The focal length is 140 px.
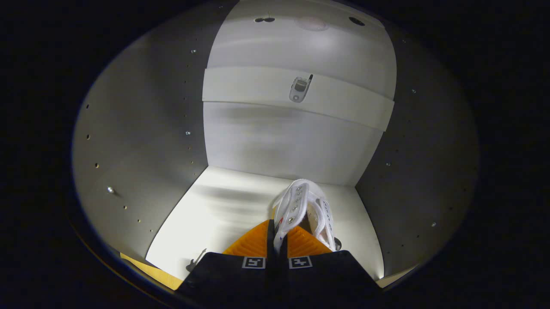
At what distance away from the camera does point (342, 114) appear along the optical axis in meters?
0.206

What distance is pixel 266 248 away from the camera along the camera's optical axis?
0.085 meters

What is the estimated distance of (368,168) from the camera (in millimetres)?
252

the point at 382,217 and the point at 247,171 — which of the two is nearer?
the point at 382,217

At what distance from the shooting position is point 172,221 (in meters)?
0.154

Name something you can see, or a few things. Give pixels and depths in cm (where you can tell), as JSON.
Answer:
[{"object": "light shelf floor", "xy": [215, 214], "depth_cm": 19.2}, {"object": "open shoe cabinet", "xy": [240, 141], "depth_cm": 25.4}, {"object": "pale cross rail", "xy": [258, 88], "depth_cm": 19.4}, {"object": "white shoe", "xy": [300, 206]}, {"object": "small metal fitting", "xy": [191, 265]}]

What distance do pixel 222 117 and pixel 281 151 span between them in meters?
0.130

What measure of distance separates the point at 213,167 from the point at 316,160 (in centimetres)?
22.3

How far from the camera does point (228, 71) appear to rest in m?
0.177

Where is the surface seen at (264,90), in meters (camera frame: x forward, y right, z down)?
(0.195, -0.021, -0.126)

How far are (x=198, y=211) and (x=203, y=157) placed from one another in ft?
0.432

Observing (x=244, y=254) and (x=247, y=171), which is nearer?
(x=244, y=254)

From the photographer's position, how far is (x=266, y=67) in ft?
0.566

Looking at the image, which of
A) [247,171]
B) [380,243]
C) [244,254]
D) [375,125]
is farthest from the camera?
[247,171]

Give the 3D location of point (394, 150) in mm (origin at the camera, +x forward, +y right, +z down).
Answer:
(181, 199, -19)

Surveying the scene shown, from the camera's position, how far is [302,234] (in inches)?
4.07

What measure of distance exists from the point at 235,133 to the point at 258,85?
0.348ft

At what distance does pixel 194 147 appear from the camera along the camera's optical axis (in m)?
0.225
